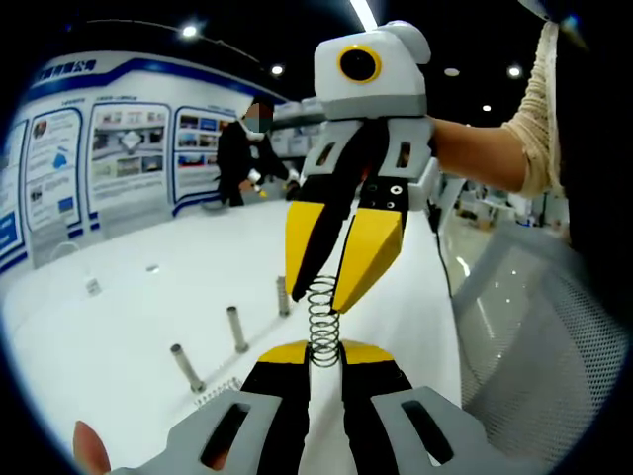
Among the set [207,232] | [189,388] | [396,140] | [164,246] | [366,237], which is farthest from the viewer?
[207,232]

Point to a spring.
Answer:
(321, 322)

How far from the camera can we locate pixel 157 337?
0.192 metres

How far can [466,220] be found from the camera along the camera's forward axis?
165.52 inches

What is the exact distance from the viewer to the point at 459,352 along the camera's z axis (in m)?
0.191

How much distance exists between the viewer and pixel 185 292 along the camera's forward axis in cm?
30.7

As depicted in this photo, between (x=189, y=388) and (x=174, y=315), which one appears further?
(x=174, y=315)

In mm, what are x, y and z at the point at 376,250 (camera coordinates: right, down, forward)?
(23, 3, 81)

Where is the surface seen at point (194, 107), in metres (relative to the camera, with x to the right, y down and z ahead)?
(-1.449, -1.566, 1.729)

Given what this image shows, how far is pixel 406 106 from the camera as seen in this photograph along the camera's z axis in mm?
106

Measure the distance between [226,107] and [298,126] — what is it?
1.084 m

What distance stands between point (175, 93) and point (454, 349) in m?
2.767

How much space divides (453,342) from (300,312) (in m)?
0.214

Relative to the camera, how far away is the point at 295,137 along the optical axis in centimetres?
251.9

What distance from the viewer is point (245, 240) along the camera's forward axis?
23.57 inches

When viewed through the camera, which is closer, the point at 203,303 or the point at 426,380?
the point at 426,380

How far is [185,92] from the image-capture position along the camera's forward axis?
154.1 cm

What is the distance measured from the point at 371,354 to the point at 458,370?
17.6 centimetres
